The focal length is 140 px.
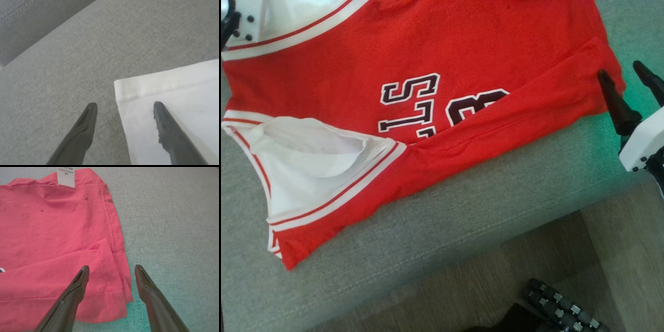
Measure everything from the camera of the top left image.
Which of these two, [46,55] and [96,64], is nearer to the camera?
[96,64]

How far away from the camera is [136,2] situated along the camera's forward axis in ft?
0.498

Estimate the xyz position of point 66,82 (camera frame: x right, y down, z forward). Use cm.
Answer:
(-4.1, 0.0, 14.1)

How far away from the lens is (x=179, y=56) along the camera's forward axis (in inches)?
4.54

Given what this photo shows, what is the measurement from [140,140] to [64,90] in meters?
0.081

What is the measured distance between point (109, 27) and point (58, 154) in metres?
0.124

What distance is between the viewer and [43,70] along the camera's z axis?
15.6 centimetres

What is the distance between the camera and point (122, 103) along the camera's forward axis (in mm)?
116

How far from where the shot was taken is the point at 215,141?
0.088 m

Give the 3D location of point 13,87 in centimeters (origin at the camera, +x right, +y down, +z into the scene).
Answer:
(-10.2, 0.5, 16.1)

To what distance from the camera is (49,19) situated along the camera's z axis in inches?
11.30

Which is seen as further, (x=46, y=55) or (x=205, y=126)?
(x=46, y=55)

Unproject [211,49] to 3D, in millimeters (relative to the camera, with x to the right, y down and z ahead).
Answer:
(83, -27, 109)

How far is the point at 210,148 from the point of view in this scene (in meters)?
0.088

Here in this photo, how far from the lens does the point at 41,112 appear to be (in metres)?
0.137

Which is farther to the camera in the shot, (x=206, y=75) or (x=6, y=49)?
(x=6, y=49)

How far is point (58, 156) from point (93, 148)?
0.168 feet

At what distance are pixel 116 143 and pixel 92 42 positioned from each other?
9.8 cm

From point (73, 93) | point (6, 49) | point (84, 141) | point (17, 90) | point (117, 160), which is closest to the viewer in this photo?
point (84, 141)

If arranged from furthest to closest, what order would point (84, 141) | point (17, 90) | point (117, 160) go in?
point (17, 90) > point (117, 160) > point (84, 141)

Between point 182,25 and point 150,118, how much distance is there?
0.293ft

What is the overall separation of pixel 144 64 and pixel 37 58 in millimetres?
119

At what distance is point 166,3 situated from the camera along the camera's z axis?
0.139 metres
